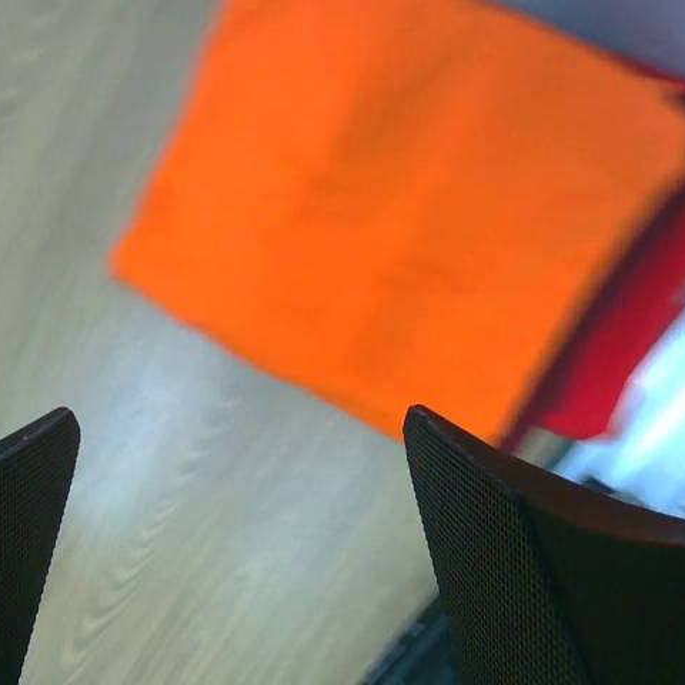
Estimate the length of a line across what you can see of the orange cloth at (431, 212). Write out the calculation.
True size: about 21.9 cm
Edge pixels: (192, 95), (589, 290)
Size in the image = sqrt((589 - 192)^2 + (290 - 95)^2) = 442 px
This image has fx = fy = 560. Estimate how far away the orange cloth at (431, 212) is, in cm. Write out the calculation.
Distance from the camera = focal length * true size / size in the image = 560 * 21.9 / 442 = 27.7 cm
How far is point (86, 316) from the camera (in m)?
0.366
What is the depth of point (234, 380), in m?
0.364
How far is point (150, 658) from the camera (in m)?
0.417
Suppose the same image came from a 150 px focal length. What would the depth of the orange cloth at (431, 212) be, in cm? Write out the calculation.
Distance from the camera = focal length * true size / size in the image = 150 * 21.9 / 442 = 7.4 cm
